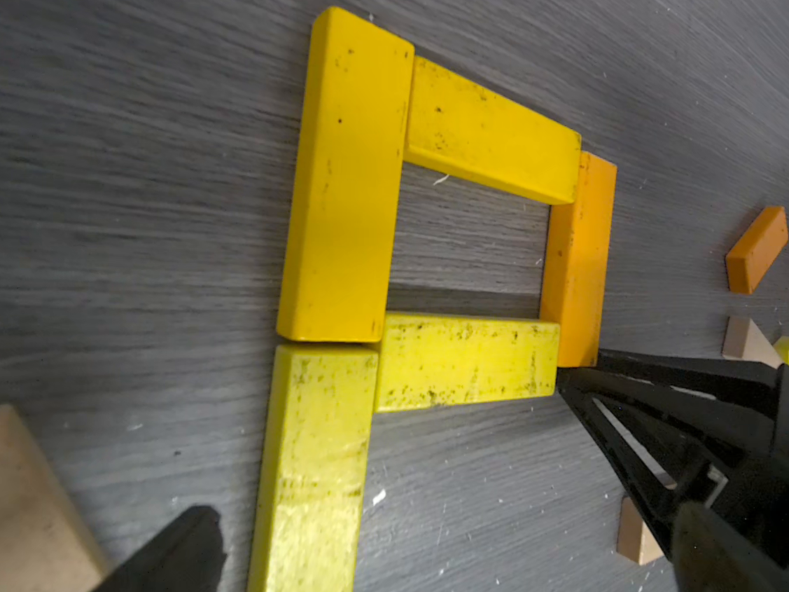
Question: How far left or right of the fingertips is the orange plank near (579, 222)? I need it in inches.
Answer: Maybe 2.5 in to the right.

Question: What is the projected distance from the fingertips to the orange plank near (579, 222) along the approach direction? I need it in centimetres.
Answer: About 13.2 cm, forward only.

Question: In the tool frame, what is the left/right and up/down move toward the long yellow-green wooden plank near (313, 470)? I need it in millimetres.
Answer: The gripper should go 35 mm to the left and 21 mm down.

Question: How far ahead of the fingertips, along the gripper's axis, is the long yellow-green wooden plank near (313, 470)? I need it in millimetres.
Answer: About 34 mm along the axis.

